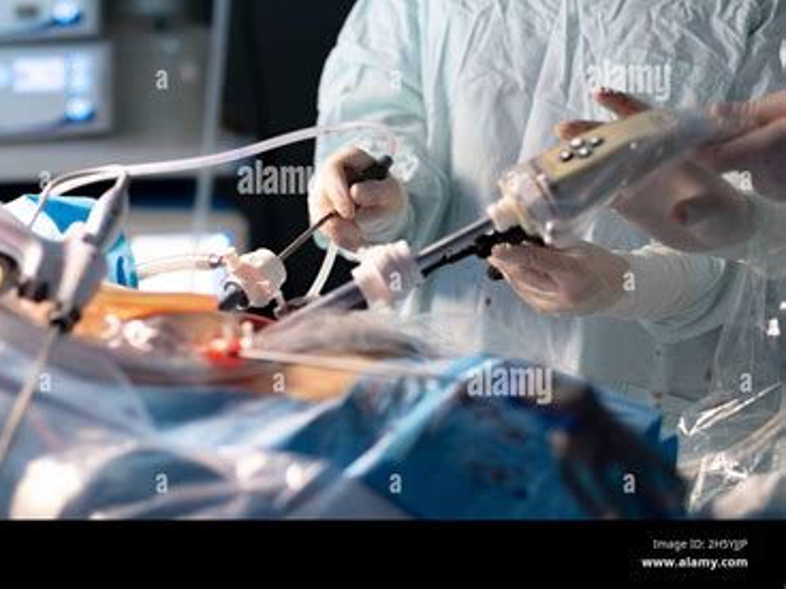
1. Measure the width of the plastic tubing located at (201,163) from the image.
Roughly 1 cm.
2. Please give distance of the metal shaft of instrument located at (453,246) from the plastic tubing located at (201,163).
I get 32 cm.
